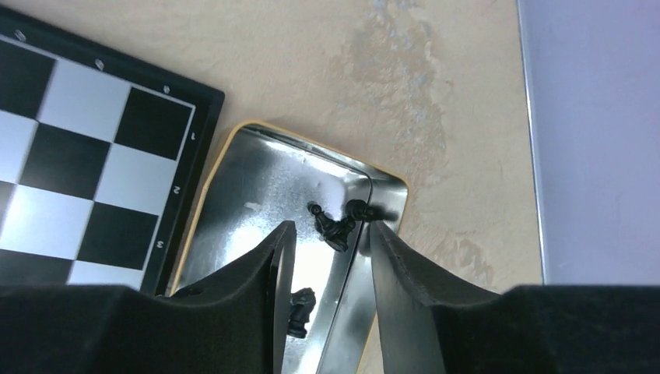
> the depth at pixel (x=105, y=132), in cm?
17.2 cm.
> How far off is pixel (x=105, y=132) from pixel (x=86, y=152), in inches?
0.5 in.
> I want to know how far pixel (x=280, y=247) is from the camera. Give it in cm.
10.7 cm.
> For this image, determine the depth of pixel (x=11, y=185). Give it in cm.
15.8 cm.
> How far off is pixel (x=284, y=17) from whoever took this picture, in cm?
22.1 cm.
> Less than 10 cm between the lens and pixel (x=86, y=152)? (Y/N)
N.
